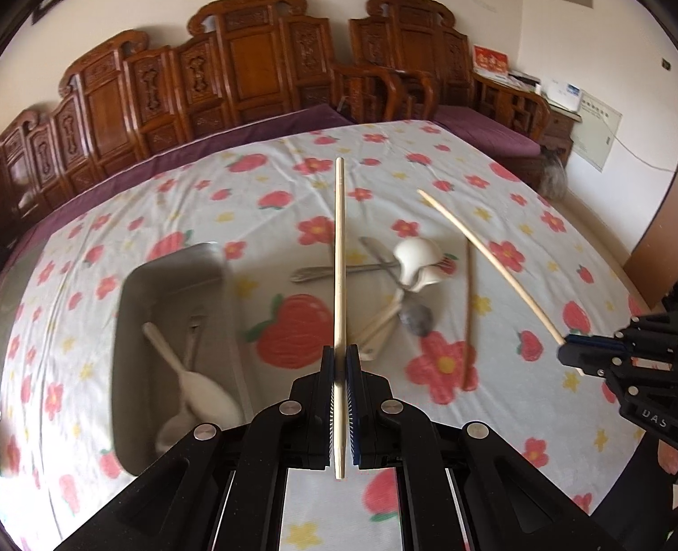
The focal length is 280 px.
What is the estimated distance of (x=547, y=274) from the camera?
0.283m

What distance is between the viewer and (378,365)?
0.731ft

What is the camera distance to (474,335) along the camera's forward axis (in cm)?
23.6

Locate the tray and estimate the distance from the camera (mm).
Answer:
[175, 260], 252 mm

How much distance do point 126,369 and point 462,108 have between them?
1.587m

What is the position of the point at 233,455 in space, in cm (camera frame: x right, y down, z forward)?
(-3.0, 5.1, 6.2)

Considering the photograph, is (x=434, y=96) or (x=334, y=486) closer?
(x=334, y=486)

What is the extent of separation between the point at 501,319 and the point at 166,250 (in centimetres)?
42.6

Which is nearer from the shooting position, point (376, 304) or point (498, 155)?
point (376, 304)

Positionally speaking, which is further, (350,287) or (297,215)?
(297,215)

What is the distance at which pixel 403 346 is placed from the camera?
9.19 inches

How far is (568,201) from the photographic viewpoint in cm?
127.8

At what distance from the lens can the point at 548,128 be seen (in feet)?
2.921

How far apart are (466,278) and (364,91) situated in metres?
0.812

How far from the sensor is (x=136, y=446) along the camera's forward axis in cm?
14.3

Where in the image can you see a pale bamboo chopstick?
(339, 249)

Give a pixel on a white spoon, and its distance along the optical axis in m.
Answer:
(197, 383), 0.192 m

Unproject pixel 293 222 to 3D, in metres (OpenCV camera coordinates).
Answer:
(-0.058, -0.068, 0.349)

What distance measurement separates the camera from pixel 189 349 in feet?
0.758

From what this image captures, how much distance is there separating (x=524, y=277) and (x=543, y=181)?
4.919 ft
